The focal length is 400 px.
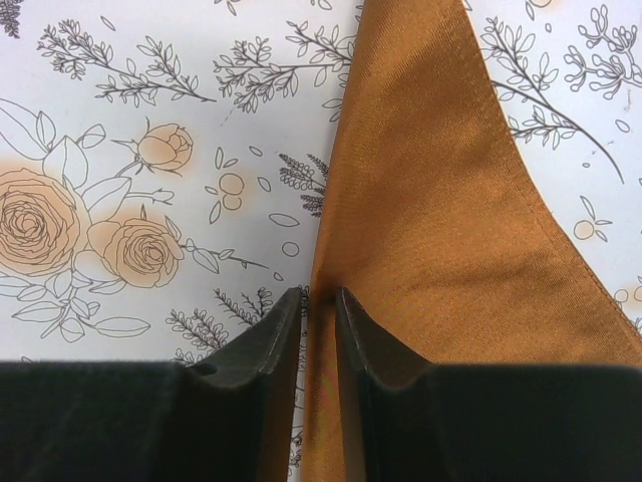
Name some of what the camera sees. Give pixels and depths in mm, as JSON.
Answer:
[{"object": "napkin", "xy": [441, 201], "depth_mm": 147}]

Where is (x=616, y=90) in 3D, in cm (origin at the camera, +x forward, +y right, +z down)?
(14.7, 11.2, -5.8)

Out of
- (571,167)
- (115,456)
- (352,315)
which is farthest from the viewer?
(571,167)

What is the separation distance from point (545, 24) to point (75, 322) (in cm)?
20.6

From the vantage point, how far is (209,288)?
0.150m

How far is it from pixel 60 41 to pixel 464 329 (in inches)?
7.09

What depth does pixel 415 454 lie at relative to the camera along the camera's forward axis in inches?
1.38

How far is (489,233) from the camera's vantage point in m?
0.151

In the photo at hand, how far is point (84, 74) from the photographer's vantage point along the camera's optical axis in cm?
13.3

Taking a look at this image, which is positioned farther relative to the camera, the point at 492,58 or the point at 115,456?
the point at 492,58

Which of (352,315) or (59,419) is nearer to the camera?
(59,419)

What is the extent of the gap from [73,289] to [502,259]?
0.539 feet

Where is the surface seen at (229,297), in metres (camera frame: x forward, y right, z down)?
(0.151, -0.035, 0.020)

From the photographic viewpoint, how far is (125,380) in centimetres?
3.3

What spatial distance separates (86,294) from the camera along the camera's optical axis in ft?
0.482

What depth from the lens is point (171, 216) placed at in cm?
14.4

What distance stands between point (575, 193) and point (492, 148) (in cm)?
4.2

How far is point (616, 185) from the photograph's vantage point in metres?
0.154
